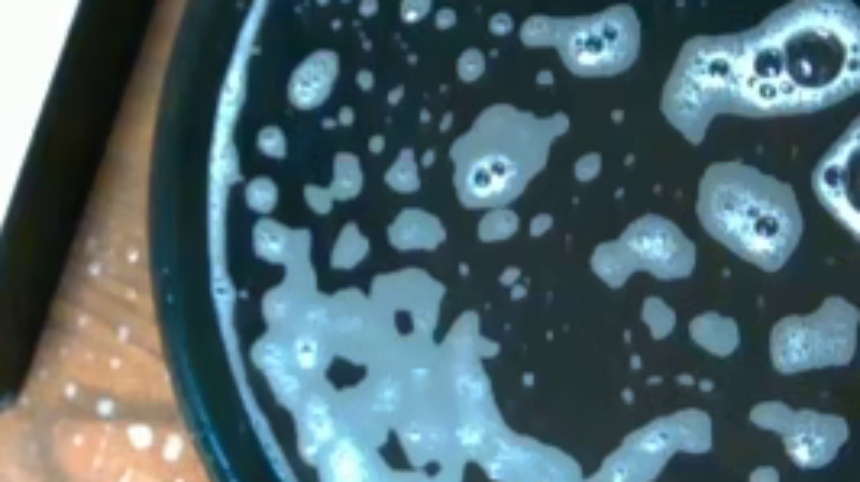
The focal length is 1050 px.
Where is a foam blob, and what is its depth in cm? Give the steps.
Location: (777, 69)
Opposite edges: (757, 27), (790, 115)
Apparent size = sqrt((790 - 757)^2 + (115 - 27)^2) = 94 px
Real size: about 2.8 cm
Distance = focal length * real size / apparent size = 1050 * 2.8 / 94 = 31.3 cm
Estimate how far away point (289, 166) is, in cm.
36.9
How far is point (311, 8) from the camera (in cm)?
37.3
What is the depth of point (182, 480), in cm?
37.5
